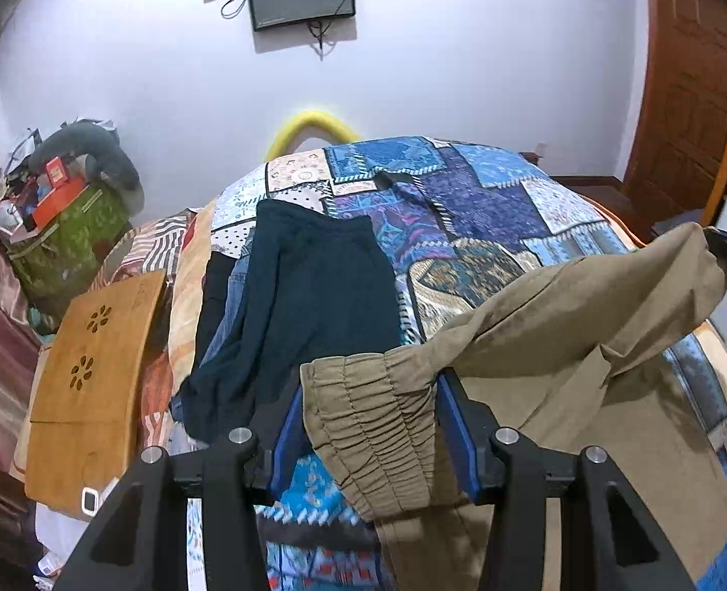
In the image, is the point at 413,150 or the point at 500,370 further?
the point at 413,150

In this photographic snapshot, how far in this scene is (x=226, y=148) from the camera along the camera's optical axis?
46.69 inches

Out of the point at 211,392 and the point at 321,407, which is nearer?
the point at 321,407

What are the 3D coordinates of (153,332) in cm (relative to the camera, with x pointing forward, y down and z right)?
(47.8, 6.7, -38.6)

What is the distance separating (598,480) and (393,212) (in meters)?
0.554

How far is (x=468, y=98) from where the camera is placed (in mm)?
1225

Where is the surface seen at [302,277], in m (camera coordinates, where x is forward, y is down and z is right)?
(0.392, -0.023, -0.077)

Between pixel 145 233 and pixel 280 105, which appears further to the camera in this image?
pixel 280 105

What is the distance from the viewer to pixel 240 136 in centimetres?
116.5

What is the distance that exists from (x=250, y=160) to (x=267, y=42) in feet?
1.793

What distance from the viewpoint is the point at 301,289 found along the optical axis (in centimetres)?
38.3

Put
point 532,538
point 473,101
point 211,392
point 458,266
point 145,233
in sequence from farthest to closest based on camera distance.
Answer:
point 473,101
point 145,233
point 458,266
point 211,392
point 532,538

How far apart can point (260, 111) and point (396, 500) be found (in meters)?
1.398

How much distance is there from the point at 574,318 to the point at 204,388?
0.314 m

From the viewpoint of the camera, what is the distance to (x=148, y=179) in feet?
3.806

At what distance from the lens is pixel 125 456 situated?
0.300 metres

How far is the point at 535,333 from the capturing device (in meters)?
0.123

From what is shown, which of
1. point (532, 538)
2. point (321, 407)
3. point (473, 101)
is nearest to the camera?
point (532, 538)

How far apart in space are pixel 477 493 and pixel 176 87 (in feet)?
4.932

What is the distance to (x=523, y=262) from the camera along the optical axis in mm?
420

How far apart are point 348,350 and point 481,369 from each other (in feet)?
0.741

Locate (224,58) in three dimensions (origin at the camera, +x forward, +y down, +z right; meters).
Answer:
(0.903, -0.956, -0.574)

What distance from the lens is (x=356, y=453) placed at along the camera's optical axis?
0.117 metres
